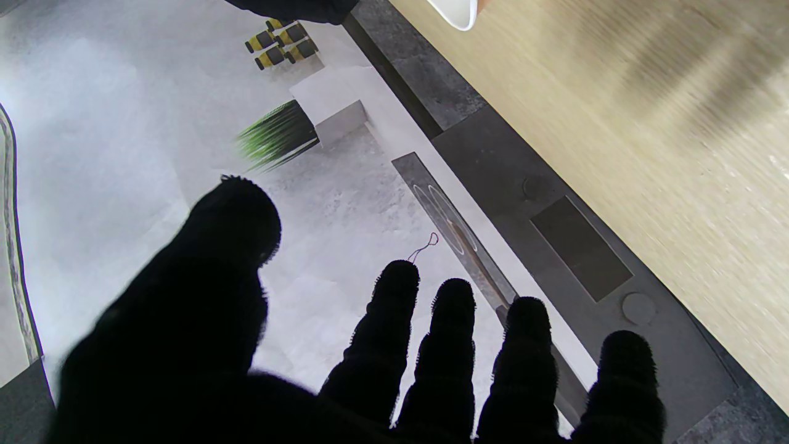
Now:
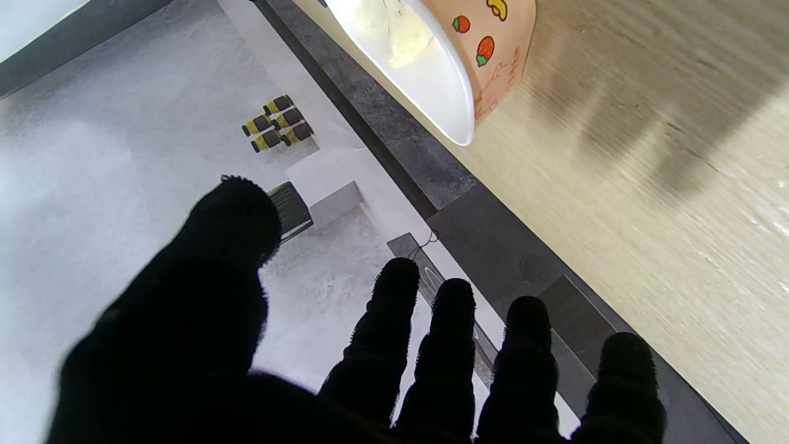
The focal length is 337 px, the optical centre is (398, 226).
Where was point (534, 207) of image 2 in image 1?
[539, 120]
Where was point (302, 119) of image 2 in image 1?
[306, 36]
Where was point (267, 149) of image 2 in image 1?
[272, 66]
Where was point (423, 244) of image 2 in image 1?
[427, 163]
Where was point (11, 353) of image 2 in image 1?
[42, 259]
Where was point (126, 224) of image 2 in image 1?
[136, 142]
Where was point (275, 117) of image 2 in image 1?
[279, 33]
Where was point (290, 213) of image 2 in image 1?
[296, 131]
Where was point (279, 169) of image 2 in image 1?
[284, 88]
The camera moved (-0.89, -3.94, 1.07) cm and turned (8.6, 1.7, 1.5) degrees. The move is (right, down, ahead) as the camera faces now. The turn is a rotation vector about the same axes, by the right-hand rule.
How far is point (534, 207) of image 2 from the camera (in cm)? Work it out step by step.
Same point in image 1: (539, 120)
Lens distortion: small
Corrected for the turn = (539, 120) rotated by (-8.6, -1.7, -1.5) degrees = (521, 171)
Shift in y = 171 - 207 = -36 px
Pixels from centre = 171 - 226 = -55 px
Depth = (focal length · move down - pixels from centre · move ahead) / shift = (337 · (-3.94) - (-55) · 1.07) / (-36) = (-1327.78 - (-58.85)) / (-36) = -1268.93 / (-36) = 35.2 cm
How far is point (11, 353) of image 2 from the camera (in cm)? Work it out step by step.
Same point in image 1: (42, 259)
Lens distortion: too large to triangulate
Estimated depth ≈ 45.8 cm
